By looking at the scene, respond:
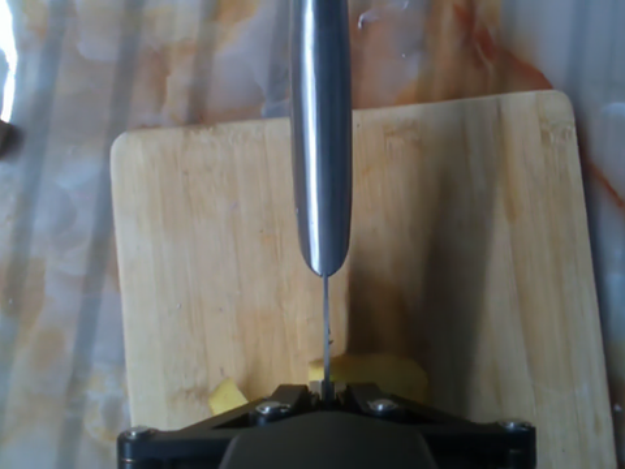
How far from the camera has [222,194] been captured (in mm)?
292

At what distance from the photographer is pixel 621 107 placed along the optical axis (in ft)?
1.019

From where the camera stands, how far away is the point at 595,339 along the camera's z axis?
0.947ft

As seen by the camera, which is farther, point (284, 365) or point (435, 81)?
point (435, 81)

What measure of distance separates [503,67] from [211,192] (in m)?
0.168

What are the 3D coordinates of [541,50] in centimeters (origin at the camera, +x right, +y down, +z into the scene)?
(12.3, -9.9, 31.2)

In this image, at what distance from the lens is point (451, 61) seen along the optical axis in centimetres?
31.2

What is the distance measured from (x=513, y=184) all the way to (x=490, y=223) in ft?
0.076

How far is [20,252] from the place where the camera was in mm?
311

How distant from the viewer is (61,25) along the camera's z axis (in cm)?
31.5

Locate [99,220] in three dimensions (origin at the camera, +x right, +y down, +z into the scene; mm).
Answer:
(-110, -7, 311)

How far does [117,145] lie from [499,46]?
205 mm

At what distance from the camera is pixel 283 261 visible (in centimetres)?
29.1

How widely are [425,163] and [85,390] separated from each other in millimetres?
208

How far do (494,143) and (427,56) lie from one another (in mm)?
61

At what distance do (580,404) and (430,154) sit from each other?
14.4 centimetres

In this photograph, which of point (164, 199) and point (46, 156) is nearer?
point (164, 199)

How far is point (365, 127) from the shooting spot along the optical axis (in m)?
0.295

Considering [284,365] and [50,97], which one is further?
[50,97]

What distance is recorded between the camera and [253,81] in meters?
0.313

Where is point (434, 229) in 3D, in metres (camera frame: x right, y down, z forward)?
(0.061, -0.002, 0.292)
